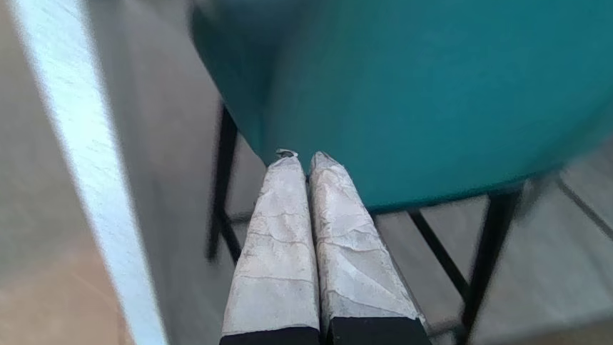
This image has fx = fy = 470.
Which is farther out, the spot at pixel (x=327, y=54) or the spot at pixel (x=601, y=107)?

spot at pixel (x=601, y=107)

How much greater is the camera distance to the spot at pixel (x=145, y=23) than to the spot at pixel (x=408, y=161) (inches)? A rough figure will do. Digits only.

55

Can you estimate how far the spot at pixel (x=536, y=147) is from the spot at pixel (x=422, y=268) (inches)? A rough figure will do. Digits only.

28

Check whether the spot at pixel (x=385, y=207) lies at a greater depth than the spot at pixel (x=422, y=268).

no

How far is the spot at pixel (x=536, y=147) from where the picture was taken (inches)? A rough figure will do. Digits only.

17

